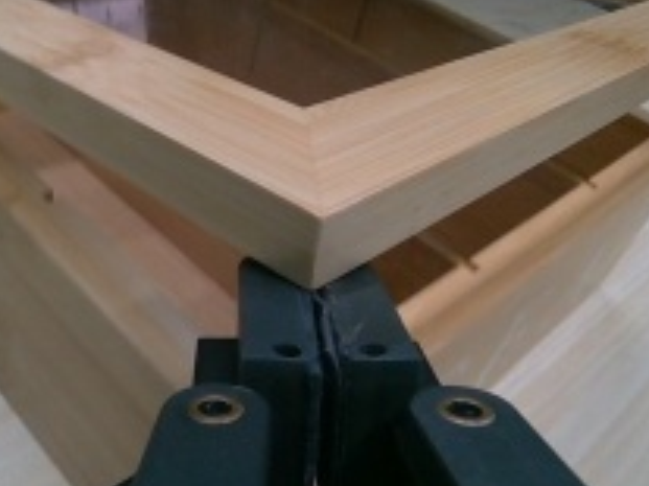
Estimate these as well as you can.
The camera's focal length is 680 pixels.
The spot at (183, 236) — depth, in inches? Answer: 10.0in
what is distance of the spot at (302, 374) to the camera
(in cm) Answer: 7.6cm
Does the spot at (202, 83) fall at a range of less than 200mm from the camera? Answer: yep
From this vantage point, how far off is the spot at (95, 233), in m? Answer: 0.136m
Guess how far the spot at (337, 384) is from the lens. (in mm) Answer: 78mm
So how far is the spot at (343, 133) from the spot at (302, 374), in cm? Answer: 3.9cm
